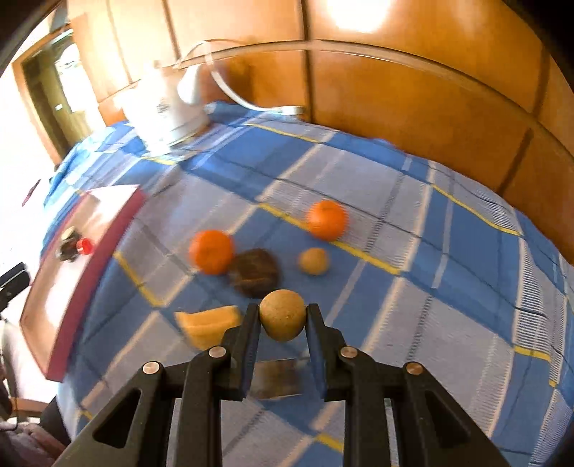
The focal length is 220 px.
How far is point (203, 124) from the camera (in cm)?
37.6
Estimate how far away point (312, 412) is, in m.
0.132
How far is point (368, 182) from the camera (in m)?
0.255
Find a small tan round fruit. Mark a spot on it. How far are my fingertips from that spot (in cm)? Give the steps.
Where the fingertips would meet: at (284, 311), depth ≈ 12.9 cm
Small tan round fruit: at (283, 319), depth ≈ 10.8 cm
Ahead = object depth - fingertip depth = 10.8 - 12.9 = -2.1 cm
Right of the fingertips ≈ -0.1 cm
Down from the fingertips ≈ -0.2 cm
Total distance = √(ahead² + right² + down²) = √((-2.1)² + (-0.1)² + (-0.2)²) = 2.1 cm
